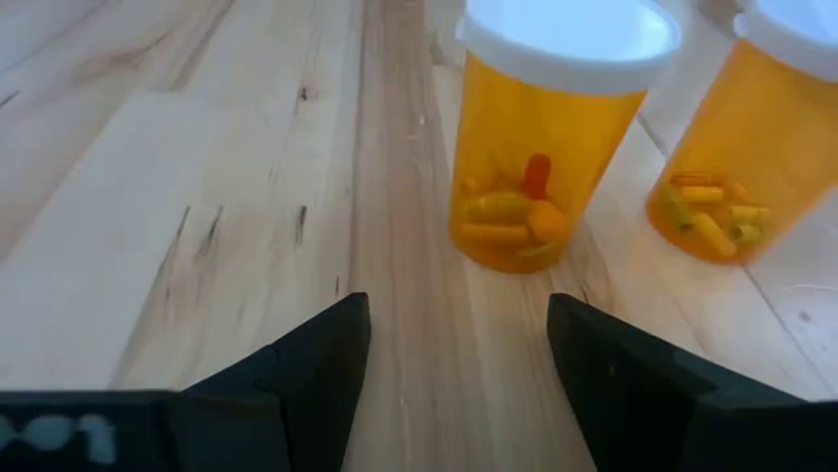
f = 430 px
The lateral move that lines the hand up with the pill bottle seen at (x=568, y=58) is 1.6 cm to the right.
